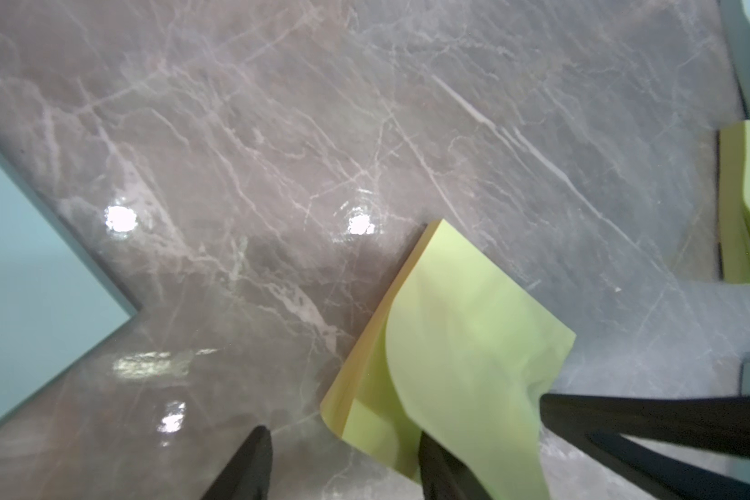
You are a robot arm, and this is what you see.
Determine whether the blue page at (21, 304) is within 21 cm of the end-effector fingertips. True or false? true
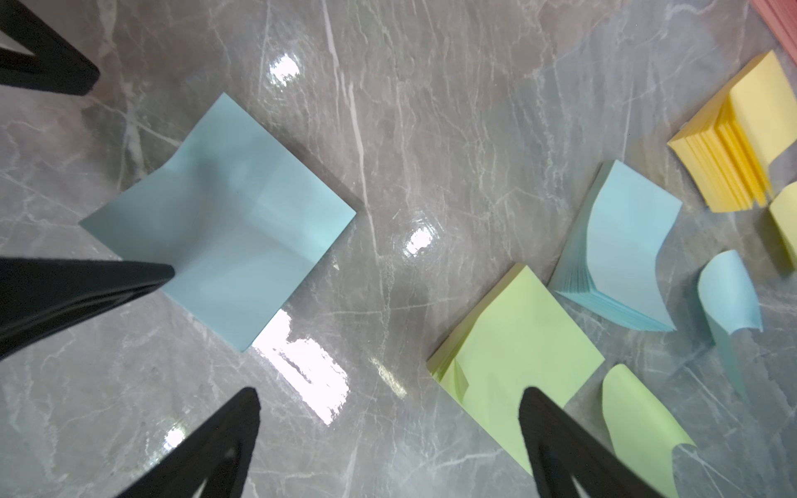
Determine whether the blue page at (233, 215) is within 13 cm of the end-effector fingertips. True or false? true
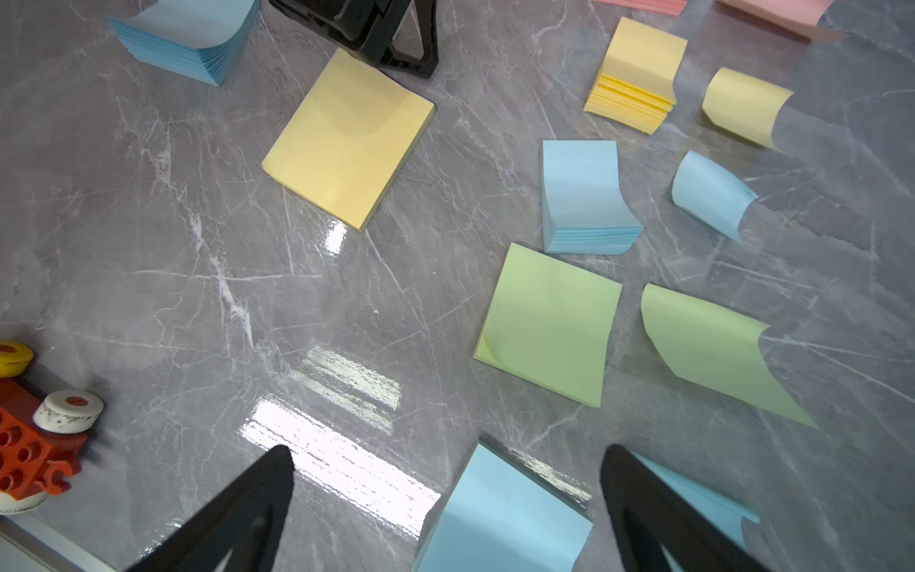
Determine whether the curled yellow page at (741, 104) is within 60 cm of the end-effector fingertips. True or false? true
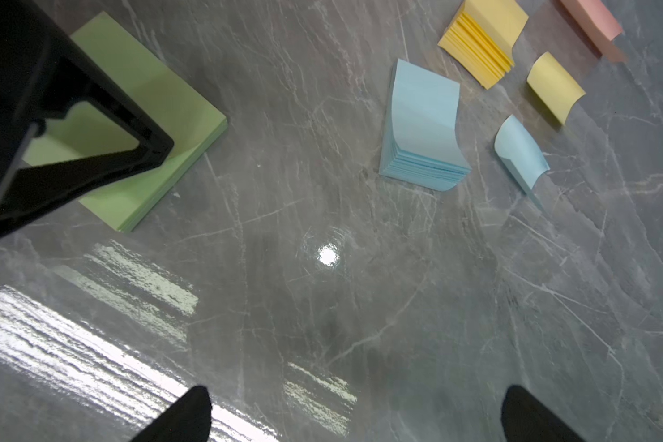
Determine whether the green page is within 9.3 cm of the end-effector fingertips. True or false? false
